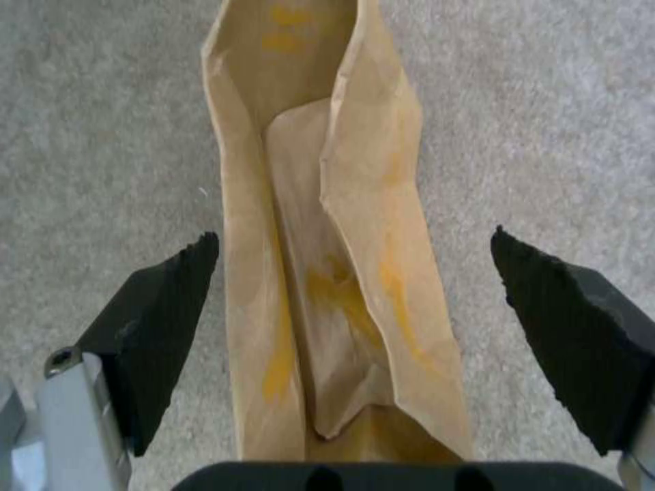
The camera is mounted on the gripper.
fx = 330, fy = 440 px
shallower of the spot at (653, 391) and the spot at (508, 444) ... the spot at (653, 391)
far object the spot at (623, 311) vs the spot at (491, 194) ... the spot at (491, 194)
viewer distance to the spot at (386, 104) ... 16 cm
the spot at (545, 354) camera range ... 9 cm
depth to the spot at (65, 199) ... 20 cm
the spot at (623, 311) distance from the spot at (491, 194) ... 12 cm
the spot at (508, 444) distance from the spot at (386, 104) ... 15 cm
